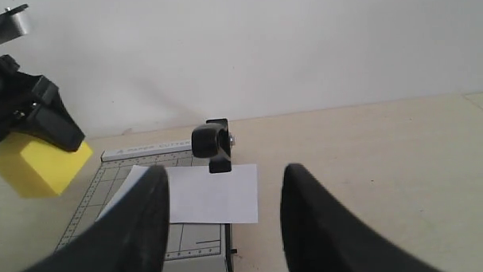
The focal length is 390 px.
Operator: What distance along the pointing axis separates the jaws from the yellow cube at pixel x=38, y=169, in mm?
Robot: 173 mm from the fingertips.
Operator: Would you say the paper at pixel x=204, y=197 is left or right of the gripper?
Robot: left
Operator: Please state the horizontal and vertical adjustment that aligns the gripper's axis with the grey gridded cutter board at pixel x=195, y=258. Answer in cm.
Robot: Move 2.7 cm left and 20.8 cm down.
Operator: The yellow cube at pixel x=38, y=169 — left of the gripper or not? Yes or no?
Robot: yes
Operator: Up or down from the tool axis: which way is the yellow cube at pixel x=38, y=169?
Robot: Go down.
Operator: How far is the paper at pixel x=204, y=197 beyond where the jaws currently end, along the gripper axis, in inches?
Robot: 11.0 in more.
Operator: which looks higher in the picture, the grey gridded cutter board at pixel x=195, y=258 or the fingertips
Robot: In the picture, the fingertips appear higher than the grey gridded cutter board at pixel x=195, y=258.
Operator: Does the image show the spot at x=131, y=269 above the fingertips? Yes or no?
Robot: No.
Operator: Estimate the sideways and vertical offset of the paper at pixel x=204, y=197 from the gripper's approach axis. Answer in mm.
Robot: It's 22 mm left and 207 mm down.
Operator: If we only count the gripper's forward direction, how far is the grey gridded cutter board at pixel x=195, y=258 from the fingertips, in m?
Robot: About 0.188 m, forward only.
